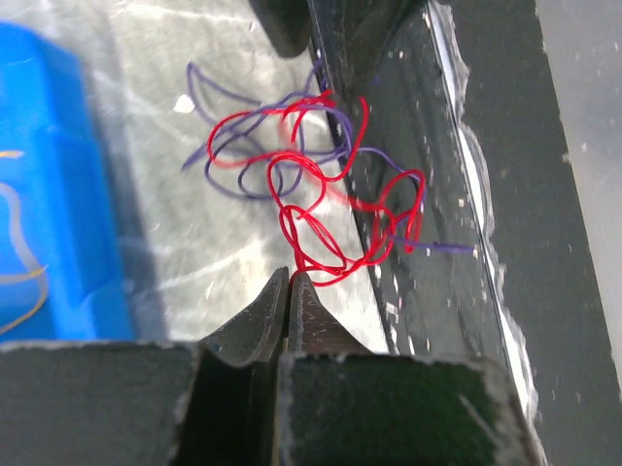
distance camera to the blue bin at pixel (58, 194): 15.8 cm.
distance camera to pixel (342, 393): 3.2 cm.
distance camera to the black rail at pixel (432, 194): 20.7 cm.
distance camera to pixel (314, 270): 21.2 cm.
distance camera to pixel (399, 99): 20.2 cm.
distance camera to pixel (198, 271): 21.5 cm.
